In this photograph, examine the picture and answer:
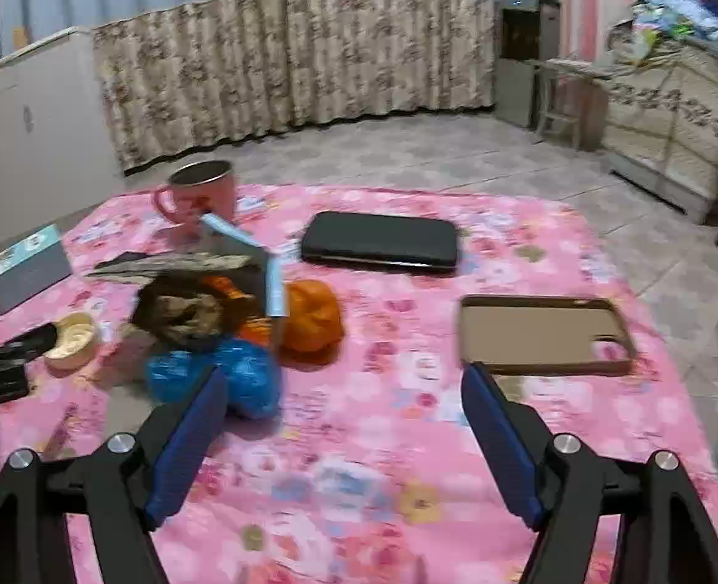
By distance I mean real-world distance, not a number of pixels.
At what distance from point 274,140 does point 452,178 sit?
119.8 cm

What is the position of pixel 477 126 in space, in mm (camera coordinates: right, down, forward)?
(843, -1145, 2409)

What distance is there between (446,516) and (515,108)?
9.605 ft

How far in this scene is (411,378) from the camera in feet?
0.834

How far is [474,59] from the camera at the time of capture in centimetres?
242.4

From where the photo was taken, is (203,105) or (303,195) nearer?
(303,195)

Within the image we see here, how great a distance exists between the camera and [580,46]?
1.948 m

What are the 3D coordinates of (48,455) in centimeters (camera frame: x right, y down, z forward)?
(-21.8, 12.3, 18.5)

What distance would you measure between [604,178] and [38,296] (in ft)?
7.605

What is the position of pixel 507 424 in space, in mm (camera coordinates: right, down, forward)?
(36, 33, 85)

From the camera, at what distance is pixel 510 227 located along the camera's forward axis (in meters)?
0.400

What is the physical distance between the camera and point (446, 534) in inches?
6.45

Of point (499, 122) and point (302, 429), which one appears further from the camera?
point (499, 122)

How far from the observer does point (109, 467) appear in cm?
6.1

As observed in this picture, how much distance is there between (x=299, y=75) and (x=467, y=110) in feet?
4.659

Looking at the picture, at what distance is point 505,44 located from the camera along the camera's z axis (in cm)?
225.8

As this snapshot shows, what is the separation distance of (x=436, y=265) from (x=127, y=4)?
90.20 inches

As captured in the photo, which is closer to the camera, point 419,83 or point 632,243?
point 632,243

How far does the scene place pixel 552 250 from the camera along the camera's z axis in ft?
1.186

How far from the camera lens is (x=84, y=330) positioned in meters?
0.278

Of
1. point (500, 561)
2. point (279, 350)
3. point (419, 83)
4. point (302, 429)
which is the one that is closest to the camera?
point (500, 561)

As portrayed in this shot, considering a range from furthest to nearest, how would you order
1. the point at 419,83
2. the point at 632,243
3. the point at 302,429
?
1. the point at 419,83
2. the point at 632,243
3. the point at 302,429

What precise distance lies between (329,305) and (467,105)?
9.611 feet
